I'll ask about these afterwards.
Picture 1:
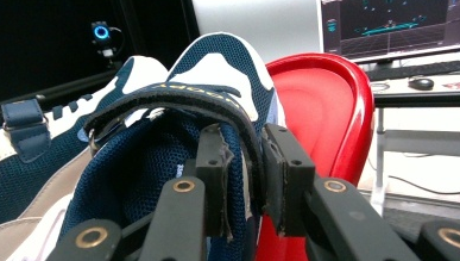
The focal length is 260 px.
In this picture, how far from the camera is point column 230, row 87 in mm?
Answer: About 145 millimetres from the camera.
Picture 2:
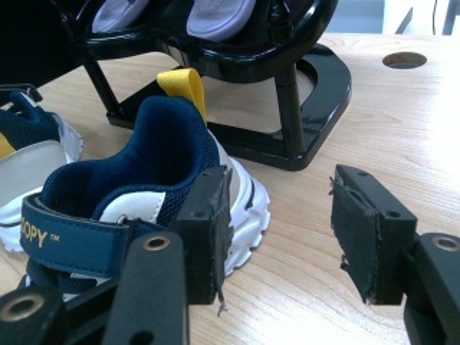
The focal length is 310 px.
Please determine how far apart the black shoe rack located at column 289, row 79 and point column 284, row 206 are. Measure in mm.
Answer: Looks like 93 millimetres.
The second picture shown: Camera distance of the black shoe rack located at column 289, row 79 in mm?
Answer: I'd estimate 217 millimetres.
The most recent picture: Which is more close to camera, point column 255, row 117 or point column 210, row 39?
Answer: Point column 210, row 39 is nearer.
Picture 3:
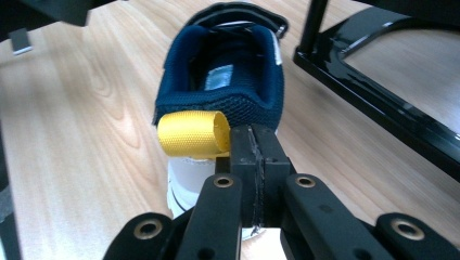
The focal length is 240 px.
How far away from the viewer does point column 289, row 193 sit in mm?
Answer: I'd estimate 67 millimetres.
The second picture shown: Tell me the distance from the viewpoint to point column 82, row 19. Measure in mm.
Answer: Approximately 343 millimetres.
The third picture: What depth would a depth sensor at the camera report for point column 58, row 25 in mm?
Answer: I'd say 319 millimetres.
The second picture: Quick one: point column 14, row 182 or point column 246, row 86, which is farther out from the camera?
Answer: I'd go with point column 246, row 86.
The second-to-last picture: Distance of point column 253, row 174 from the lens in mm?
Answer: Close to 273 millimetres.
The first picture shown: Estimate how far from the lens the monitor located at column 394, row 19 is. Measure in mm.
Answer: Depth: 1258 millimetres.
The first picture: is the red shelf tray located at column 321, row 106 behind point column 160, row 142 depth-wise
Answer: Yes
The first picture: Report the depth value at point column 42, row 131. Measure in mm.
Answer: That's 173 millimetres.
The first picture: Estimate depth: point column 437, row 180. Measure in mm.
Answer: Around 1593 millimetres.
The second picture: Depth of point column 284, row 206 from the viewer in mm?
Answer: About 237 millimetres from the camera.
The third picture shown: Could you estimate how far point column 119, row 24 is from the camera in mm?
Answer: I'd estimate 313 millimetres.
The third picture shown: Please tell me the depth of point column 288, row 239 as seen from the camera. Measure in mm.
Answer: About 68 millimetres.
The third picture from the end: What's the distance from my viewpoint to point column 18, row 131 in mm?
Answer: 166 millimetres or so.
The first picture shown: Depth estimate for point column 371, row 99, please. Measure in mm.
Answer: The camera is 188 millimetres from point column 371, row 99.
